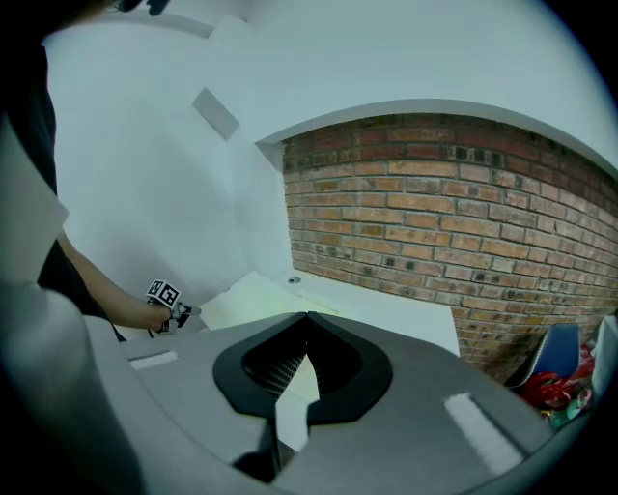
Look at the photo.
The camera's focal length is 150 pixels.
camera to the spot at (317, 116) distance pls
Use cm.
Approximately 36.7cm.

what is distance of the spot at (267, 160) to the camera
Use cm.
Approximately 61.1cm.

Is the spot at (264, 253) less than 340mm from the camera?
No.

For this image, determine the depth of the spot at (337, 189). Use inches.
Approximately 22.5in.

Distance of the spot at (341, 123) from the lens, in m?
Approximately 0.464m.

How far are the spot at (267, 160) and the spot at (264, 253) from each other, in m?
Approximately 0.457m.

